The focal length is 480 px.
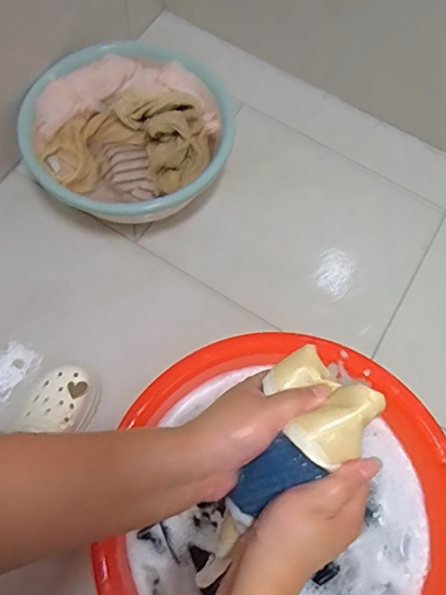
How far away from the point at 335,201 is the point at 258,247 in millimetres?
188

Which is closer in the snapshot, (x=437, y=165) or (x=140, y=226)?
(x=140, y=226)

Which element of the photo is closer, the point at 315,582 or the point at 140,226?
the point at 315,582

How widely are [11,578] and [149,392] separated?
0.409 meters

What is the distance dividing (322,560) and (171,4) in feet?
4.225

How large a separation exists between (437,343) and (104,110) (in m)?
0.765

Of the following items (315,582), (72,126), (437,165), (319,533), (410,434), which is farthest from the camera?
(437,165)

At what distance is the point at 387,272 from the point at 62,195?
0.634 metres

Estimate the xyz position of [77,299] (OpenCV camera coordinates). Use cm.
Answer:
(-29.2, 0.4, 95.8)

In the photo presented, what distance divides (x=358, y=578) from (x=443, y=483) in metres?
0.171

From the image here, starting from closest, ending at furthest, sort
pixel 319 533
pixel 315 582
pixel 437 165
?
pixel 319 533, pixel 315 582, pixel 437 165

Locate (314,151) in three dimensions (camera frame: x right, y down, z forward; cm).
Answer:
(19.0, -30.5, 101.6)

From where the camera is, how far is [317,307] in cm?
94.4

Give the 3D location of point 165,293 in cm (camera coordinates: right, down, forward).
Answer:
(-11.6, -0.9, 97.6)

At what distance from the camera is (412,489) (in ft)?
2.219

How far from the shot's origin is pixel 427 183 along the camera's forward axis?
104.0cm

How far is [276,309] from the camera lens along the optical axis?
0.957 m

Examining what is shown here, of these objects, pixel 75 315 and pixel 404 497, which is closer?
pixel 404 497

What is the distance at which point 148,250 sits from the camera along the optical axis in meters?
0.968

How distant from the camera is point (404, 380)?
2.886ft

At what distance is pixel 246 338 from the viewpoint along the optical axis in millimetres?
681

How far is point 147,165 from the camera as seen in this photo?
882 mm

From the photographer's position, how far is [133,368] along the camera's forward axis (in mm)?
955
